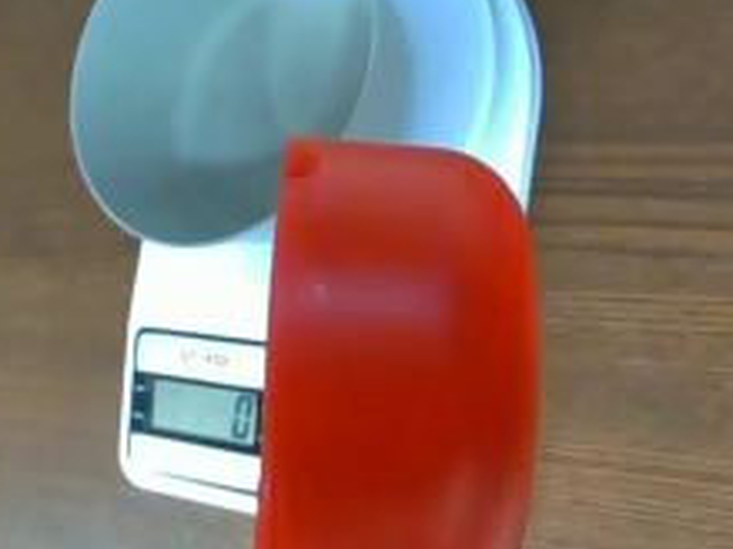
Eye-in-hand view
The spot at x=356, y=507 is at a depth of 9.3 centimetres.
The spot at x=152, y=15 is at a depth of 38.1 centimetres.
The spot at x=376, y=369 sits 9.3 centimetres from the camera.
The spot at x=396, y=477 is at a depth of 9.4 centimetres.
By my estimate, the spot at x=222, y=92 is 39.4 centimetres from the camera.
